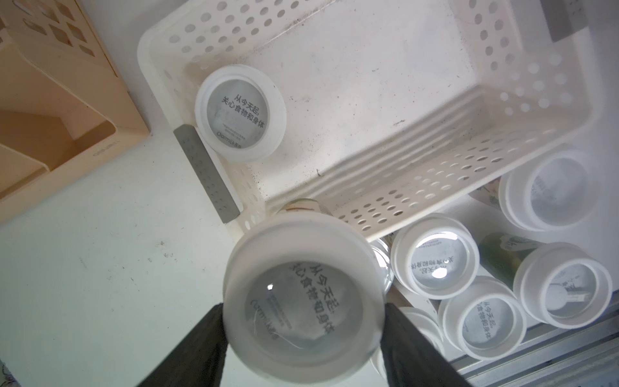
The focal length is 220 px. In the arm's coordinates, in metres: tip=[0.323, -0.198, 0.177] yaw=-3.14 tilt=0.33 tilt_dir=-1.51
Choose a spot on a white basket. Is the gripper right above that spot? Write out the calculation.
White basket: at (424, 104)
Where the gripper would land: (305, 313)
Error right in the picture ~ 0.126 m
Error up in the picture ~ 0.117 m
Picture right, in the arm's axes = (cos(yaw), sin(yaw)) = (cos(-3.14), sin(-3.14)) = (-1.000, -0.002)
Picture up, in the arm's axes = (-sin(yaw), cos(yaw)) = (0.002, -1.000)
Move = error right * picture right + error up * picture up = 0.126 * (-1.000, -0.002) + 0.117 * (0.002, -1.000) = (-0.126, -0.117) m
Target = tip + move = (0.323, -0.198) + (-0.126, -0.117) = (0.197, -0.315) m
Distance to move = sqrt((-0.126)**2 + (-0.117)**2) = 0.172 m
Lined up (within 0.02 m)? 0.172 >= 0.02, so no
